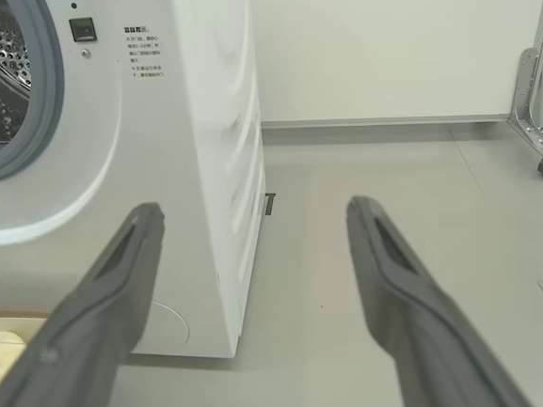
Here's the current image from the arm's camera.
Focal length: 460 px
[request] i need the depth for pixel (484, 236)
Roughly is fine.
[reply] Its depth is about 854 mm.
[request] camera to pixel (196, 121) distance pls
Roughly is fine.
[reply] 441 mm or so.
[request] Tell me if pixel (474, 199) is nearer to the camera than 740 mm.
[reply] No
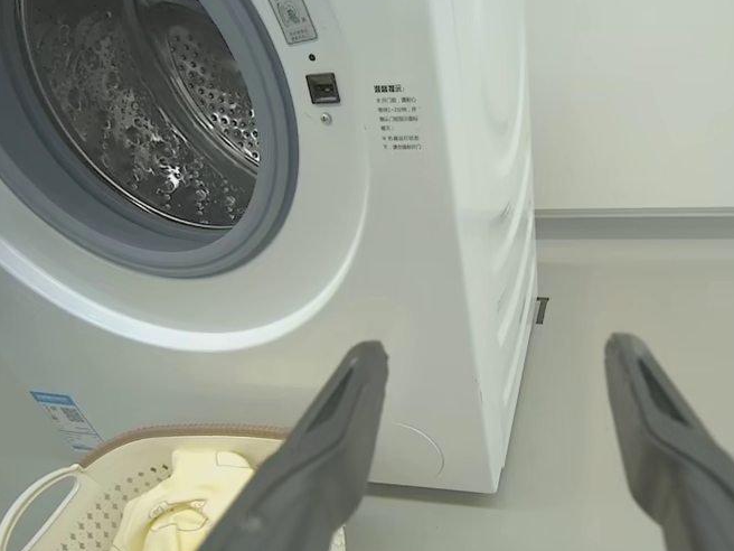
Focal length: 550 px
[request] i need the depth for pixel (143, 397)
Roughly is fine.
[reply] Its depth is about 698 mm.
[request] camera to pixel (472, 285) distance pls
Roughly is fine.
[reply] 470 mm or so.
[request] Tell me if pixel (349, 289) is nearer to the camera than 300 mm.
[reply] No
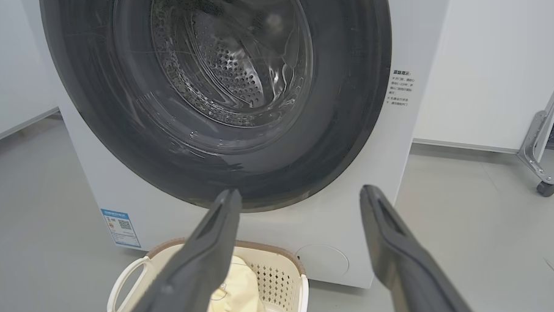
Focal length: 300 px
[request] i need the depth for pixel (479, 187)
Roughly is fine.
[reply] Its depth is about 949 mm.
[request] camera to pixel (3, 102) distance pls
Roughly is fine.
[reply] 1093 mm or so.
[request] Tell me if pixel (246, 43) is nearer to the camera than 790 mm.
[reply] Yes
